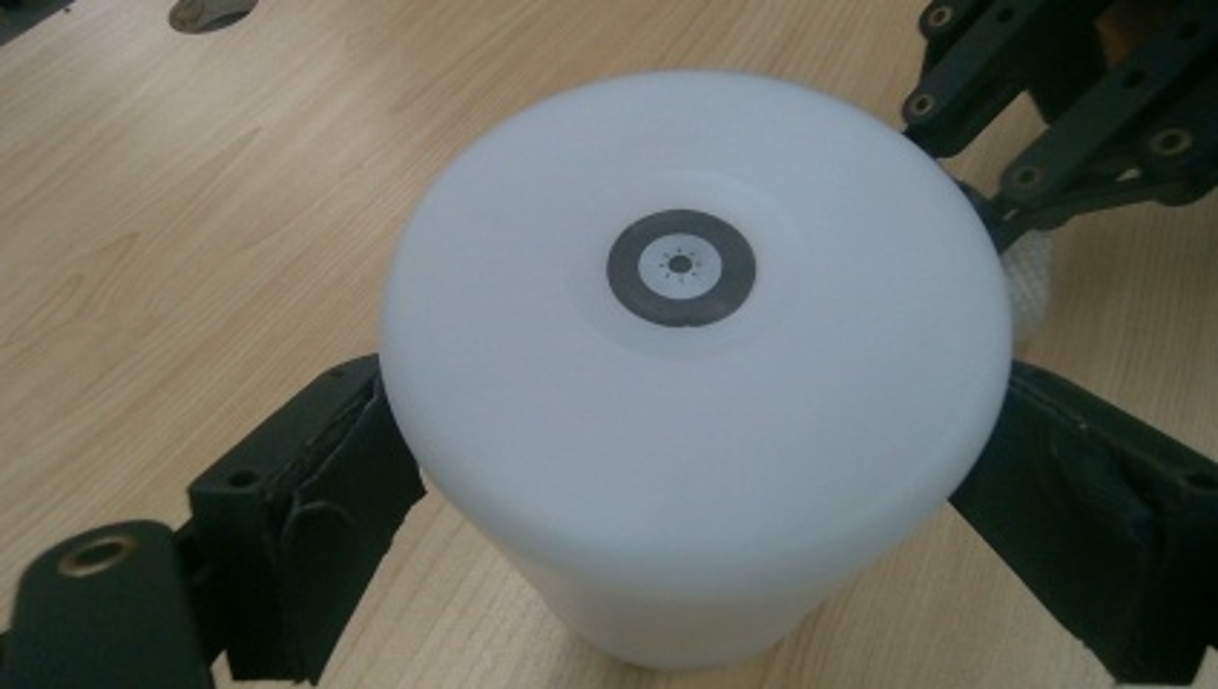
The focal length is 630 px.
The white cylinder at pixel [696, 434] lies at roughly 6.3 centimetres from the camera.
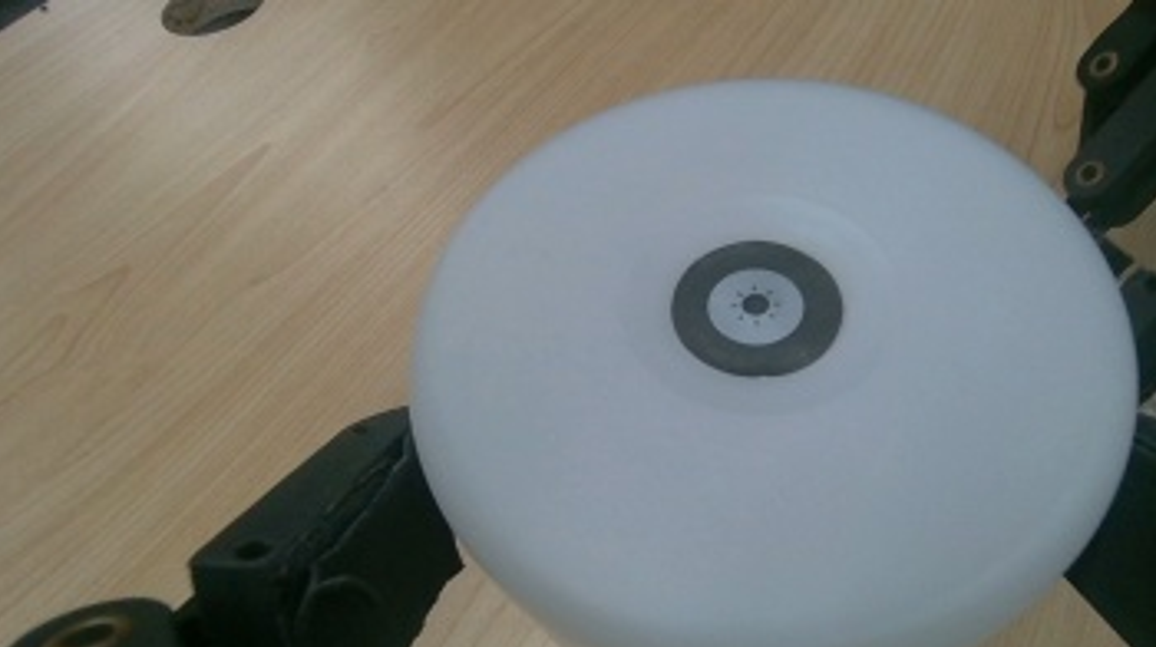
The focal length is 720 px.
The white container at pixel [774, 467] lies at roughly 6.5 centimetres from the camera.
